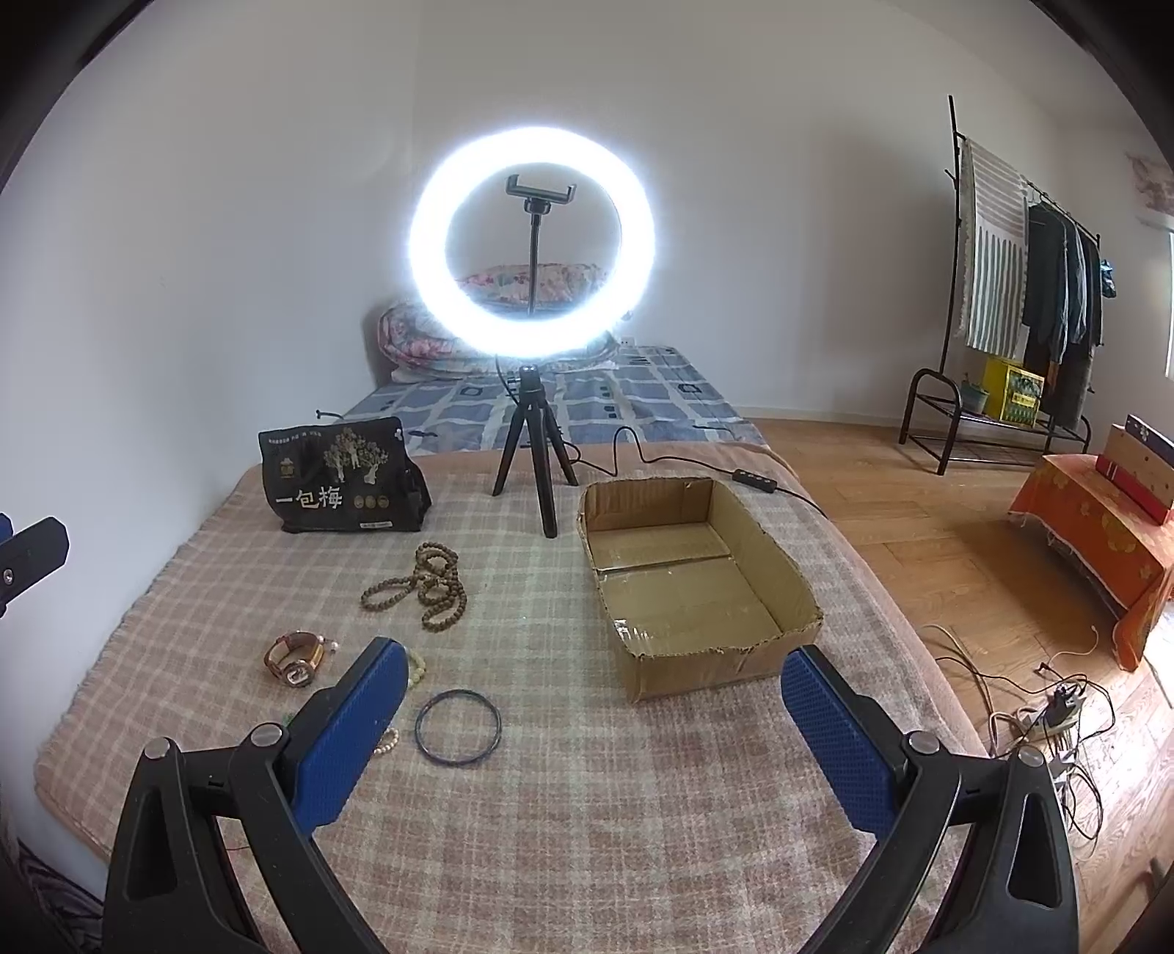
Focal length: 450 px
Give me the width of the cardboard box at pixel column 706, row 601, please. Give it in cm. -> 18.1
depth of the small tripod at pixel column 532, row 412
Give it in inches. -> 21.0
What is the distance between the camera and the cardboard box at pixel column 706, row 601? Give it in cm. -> 42.6
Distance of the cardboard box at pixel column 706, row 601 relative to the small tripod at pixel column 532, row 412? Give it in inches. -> 11.7
